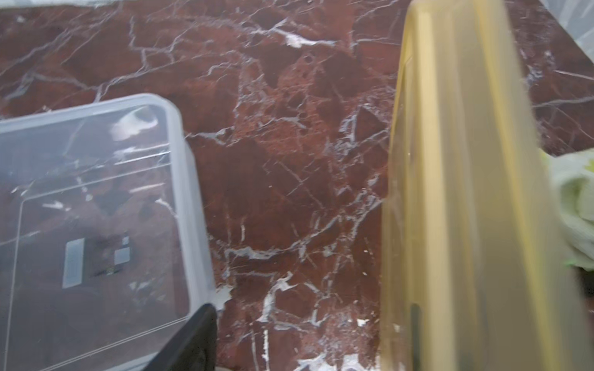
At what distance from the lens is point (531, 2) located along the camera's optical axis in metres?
0.397

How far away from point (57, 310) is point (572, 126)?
569mm

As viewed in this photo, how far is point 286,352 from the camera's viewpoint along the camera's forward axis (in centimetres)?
21.0

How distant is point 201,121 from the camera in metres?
0.282

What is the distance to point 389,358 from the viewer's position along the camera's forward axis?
207 mm

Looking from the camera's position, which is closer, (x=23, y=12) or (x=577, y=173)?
(x=577, y=173)

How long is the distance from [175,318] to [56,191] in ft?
0.516

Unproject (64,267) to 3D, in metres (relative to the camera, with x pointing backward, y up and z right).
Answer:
(-0.225, -0.062, -0.188)

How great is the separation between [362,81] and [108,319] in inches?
13.03

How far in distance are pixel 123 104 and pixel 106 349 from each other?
172 millimetres

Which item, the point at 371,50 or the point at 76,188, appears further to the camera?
the point at 371,50

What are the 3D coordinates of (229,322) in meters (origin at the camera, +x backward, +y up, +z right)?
(-0.216, -0.102, -0.054)

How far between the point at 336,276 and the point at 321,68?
0.232 meters

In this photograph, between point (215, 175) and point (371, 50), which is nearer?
point (215, 175)

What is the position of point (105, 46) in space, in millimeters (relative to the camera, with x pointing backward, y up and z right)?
(-313, 156, -226)

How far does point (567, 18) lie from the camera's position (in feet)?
1.366

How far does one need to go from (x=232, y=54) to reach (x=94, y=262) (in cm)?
24.8

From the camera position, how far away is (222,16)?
342 mm

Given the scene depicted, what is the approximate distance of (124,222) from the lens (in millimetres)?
241

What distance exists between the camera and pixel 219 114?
11.27 inches

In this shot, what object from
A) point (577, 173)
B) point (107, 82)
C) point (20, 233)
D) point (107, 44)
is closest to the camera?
point (577, 173)

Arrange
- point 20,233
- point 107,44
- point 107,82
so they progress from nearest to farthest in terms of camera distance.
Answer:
point 20,233, point 107,82, point 107,44

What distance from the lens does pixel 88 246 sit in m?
0.232
